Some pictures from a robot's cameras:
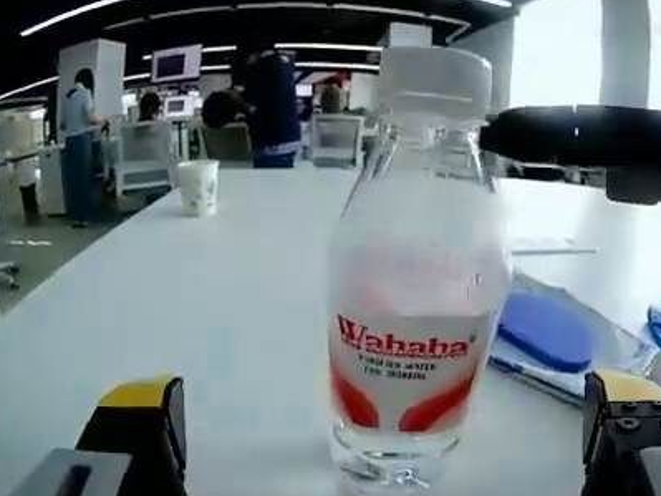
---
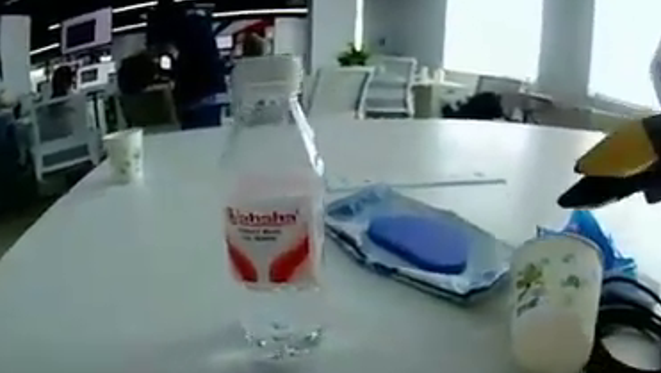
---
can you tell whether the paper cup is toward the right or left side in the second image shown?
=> Right.
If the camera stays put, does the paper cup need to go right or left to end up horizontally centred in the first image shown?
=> Right.
